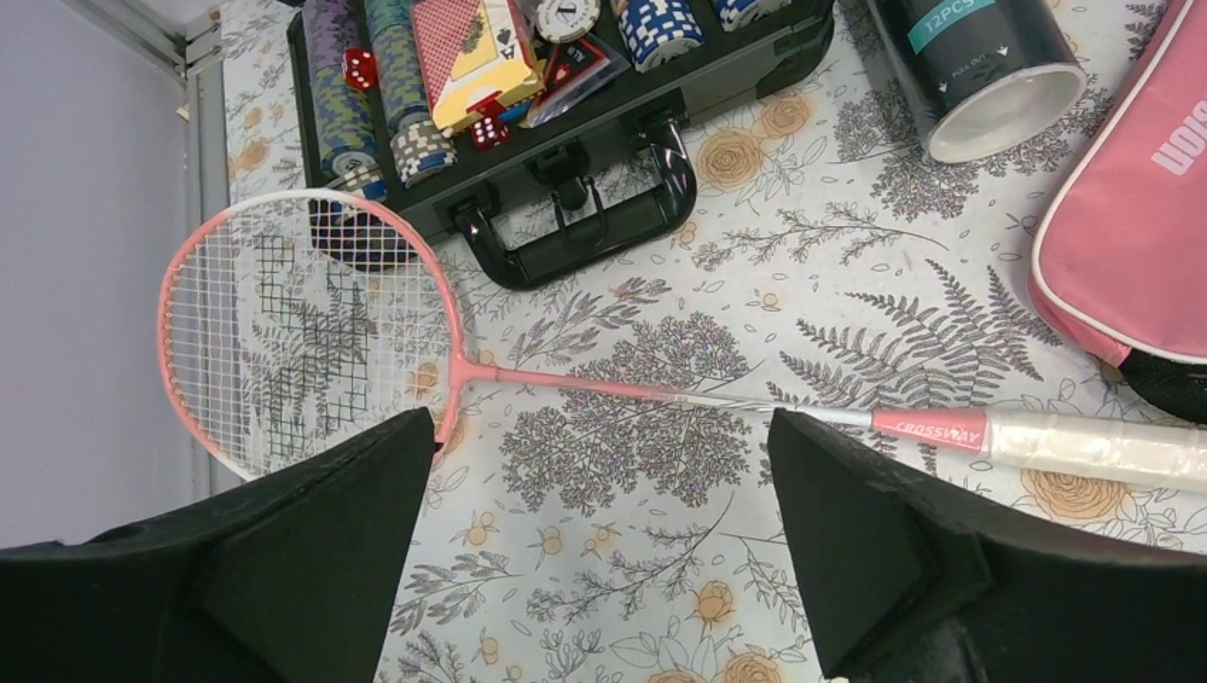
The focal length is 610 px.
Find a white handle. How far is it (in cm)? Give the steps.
Pixel: (1088, 447)
Edges: (1093, 477), (1100, 418)
Size in the image = √((1100 - 1093)² + (477 - 418)²) = 59 px
True size ≈ 2.5 cm
Depth = focal length · true size / size in the image = 610 · 2.5 / 59 = 25.8 cm
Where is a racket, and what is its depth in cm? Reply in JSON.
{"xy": [312, 333], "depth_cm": 43.4}
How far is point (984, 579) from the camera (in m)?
0.07
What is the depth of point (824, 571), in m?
0.11
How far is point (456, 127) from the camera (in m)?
0.35
